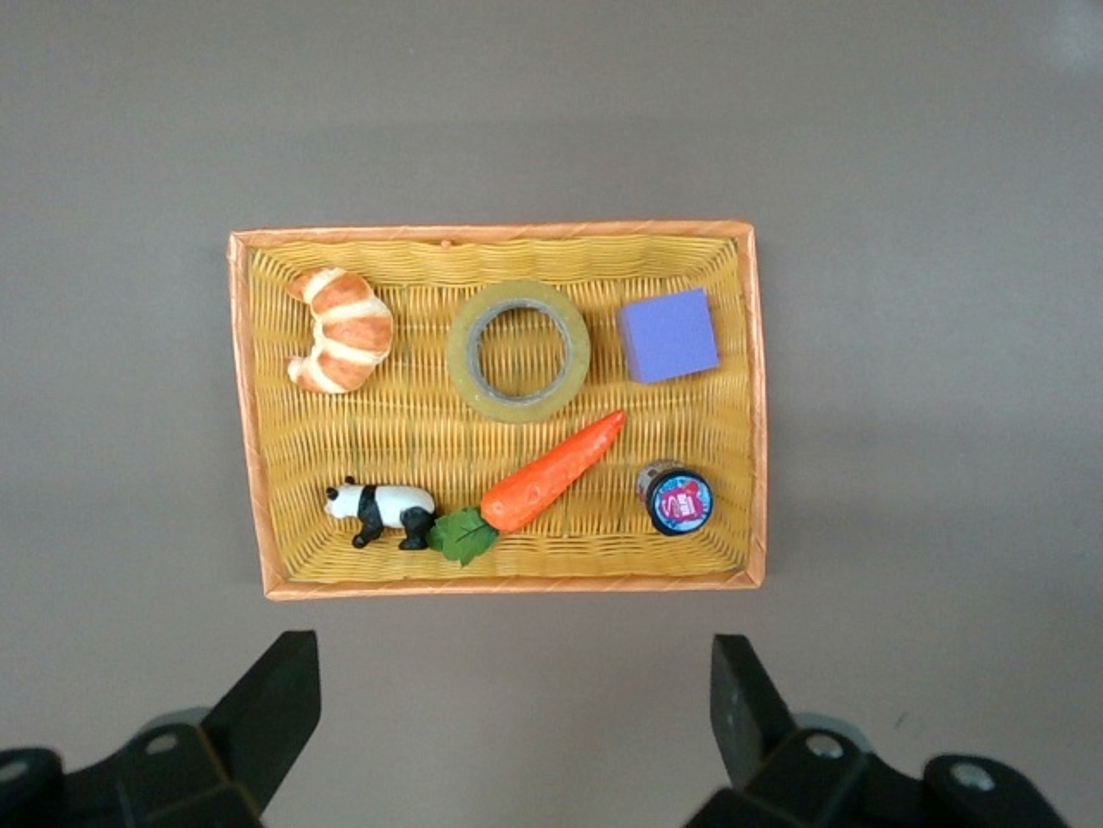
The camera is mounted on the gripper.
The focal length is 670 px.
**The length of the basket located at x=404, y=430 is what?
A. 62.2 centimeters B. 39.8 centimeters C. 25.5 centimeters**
B

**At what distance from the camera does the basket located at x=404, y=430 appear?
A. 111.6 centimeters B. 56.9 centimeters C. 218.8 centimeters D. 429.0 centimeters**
B

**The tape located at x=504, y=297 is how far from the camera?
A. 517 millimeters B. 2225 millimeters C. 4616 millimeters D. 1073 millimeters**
A

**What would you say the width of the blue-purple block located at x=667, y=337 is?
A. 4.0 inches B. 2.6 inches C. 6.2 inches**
B

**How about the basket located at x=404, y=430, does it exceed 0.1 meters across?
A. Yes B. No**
A

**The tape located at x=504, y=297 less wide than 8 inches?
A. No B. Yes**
B

